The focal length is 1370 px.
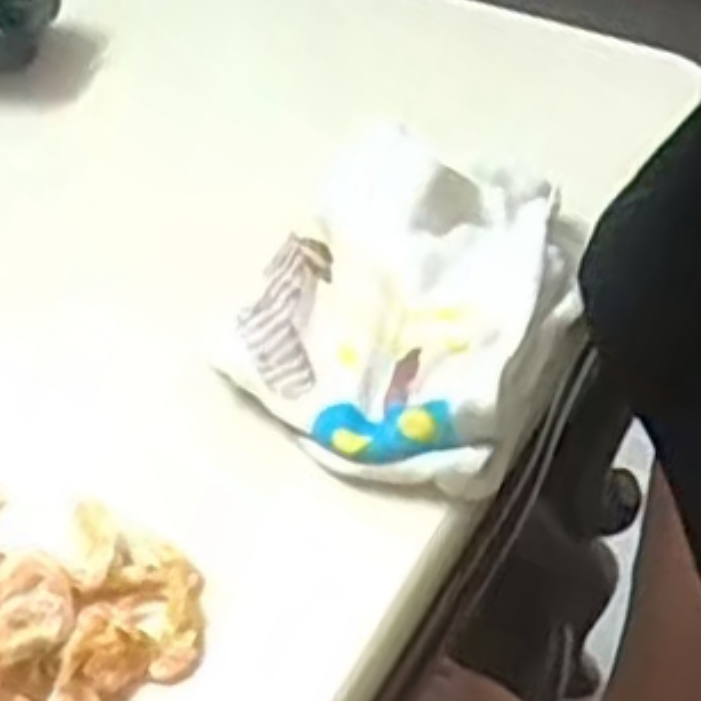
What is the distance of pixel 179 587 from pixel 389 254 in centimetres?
13.3

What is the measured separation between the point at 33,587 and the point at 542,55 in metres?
0.313

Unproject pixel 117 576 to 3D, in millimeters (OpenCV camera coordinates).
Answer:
(-65, 63, 381)

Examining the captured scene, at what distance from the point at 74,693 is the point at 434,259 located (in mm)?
179

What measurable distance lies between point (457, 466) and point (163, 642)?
98mm

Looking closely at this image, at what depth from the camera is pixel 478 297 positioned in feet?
1.420

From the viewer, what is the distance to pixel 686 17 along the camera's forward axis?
0.976m

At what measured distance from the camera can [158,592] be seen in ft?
1.253

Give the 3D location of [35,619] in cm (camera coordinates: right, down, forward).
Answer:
(-8.4, 7.2, 36.3)

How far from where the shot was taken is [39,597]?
1.204 ft

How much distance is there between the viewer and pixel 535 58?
0.564 metres

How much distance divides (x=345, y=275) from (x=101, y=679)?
158 mm

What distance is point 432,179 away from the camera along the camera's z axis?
44.3cm

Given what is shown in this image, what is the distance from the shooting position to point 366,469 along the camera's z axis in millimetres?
402

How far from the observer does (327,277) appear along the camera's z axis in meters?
0.454

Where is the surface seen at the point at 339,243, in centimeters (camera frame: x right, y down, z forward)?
(-0.4, -3.5, 46.1)

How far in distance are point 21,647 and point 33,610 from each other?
11 millimetres

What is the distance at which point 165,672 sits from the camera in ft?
1.196
